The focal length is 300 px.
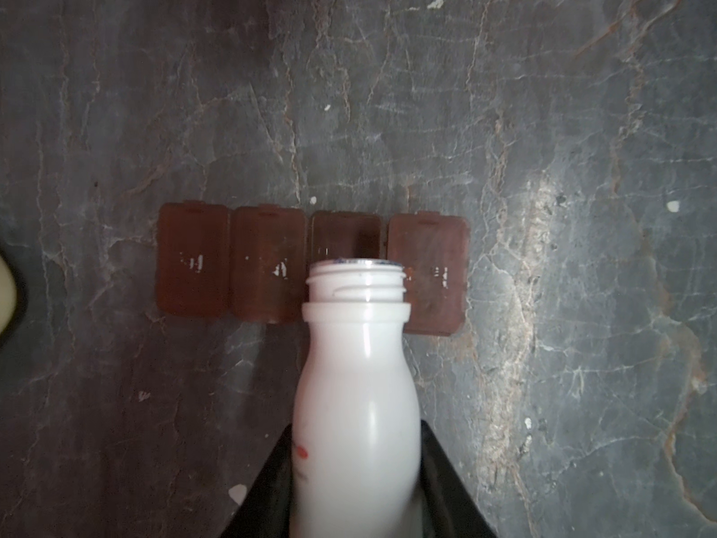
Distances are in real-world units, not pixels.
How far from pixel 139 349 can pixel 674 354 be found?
0.229 meters

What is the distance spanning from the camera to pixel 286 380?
134 mm

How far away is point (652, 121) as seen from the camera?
4.91 inches

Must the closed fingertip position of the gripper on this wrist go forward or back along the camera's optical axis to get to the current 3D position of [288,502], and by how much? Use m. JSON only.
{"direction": "back", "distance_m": 0.018}

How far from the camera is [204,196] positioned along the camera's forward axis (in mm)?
136

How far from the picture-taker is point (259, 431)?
0.134 m

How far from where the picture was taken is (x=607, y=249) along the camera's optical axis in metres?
0.126

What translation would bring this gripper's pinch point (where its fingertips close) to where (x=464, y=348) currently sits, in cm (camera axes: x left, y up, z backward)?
(-4.7, 1.9, -3.5)

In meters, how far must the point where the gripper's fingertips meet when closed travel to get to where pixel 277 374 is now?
0.053

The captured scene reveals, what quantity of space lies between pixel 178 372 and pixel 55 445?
6.8 centimetres

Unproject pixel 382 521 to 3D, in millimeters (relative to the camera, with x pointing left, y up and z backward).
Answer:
(-5, -51, -66)

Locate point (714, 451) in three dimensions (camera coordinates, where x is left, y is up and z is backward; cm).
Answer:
(-14.3, -6.8, -12.3)

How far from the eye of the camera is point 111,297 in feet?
0.455

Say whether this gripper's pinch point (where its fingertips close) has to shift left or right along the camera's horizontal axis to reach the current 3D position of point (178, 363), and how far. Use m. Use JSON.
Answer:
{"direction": "left", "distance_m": 0.080}

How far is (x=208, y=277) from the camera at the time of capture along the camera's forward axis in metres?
0.112

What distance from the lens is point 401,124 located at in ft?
0.430

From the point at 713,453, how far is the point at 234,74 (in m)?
0.249

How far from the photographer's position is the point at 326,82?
0.133 meters

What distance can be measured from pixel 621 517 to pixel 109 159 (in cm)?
26.5

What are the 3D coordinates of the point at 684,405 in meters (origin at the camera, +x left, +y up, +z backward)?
(-0.132, -0.051, -0.124)

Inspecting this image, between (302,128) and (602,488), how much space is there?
0.190m

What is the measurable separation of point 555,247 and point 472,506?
10.2cm
